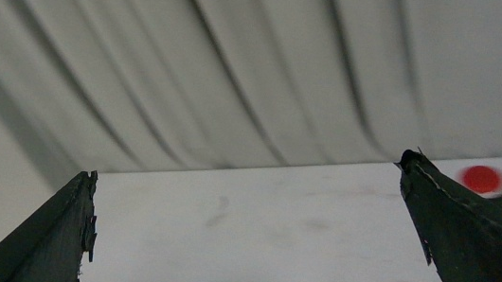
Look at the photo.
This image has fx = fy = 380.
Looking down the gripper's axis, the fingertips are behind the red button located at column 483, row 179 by 20.7 cm.
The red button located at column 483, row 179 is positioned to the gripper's right.
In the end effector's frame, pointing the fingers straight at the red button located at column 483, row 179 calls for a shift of 27.7 cm to the right and 20.0 cm down.
